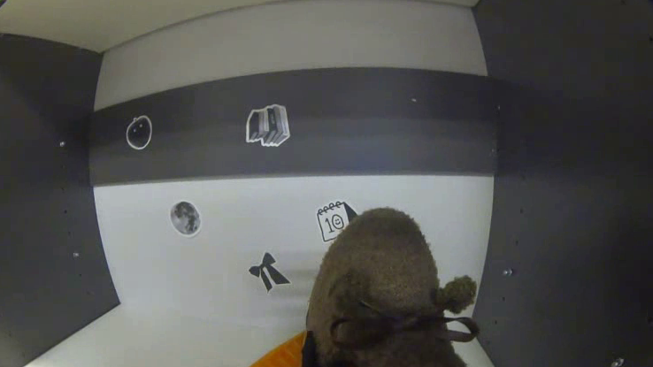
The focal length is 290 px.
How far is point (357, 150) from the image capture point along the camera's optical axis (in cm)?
26.6

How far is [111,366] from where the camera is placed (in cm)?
17.0

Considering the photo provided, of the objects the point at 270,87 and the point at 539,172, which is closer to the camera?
the point at 539,172

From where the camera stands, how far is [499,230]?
0.802 ft

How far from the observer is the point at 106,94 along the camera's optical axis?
0.895ft

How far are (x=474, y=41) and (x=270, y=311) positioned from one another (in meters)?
0.423

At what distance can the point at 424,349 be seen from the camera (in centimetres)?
9.0

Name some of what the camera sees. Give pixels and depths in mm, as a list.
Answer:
- back wall [286, 245]: 279 mm

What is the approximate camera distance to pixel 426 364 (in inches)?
3.31

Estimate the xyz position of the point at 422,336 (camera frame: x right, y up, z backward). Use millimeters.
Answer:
(41, -71, -96)

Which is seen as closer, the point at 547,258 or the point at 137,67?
the point at 547,258

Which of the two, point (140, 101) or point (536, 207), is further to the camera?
point (140, 101)

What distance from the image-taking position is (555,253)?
15.0 cm

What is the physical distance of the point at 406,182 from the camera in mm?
266

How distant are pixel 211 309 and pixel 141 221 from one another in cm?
15.1

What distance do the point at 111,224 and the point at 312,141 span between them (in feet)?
0.949

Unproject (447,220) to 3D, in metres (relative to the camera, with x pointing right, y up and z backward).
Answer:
(0.124, -0.040, -0.267)

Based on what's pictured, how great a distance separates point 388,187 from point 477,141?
110mm
